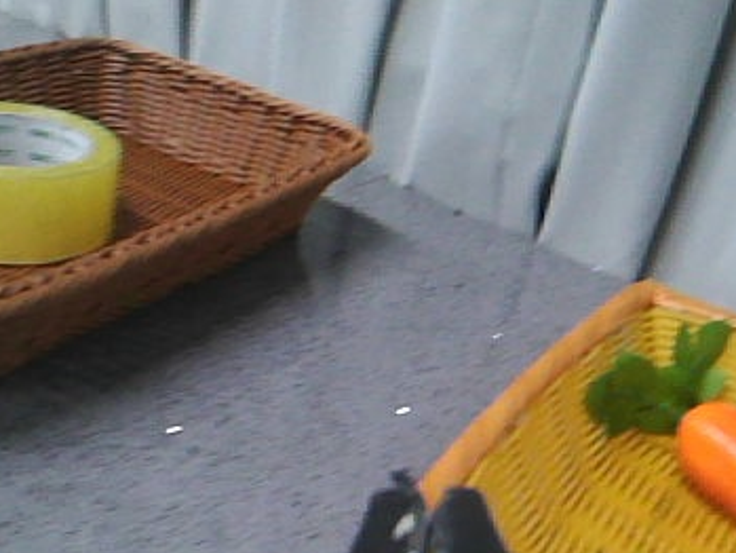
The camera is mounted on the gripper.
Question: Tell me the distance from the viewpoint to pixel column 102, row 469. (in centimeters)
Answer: About 44.2 cm.

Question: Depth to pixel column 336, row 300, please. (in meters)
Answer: The camera is 0.606 m from pixel column 336, row 300.

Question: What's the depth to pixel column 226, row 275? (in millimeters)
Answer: Around 607 mm.

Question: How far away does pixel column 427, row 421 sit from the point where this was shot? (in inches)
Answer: Roughly 20.3 in from the viewpoint.

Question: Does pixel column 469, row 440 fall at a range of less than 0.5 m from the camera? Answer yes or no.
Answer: Yes

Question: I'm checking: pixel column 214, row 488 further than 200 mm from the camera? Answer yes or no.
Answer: Yes

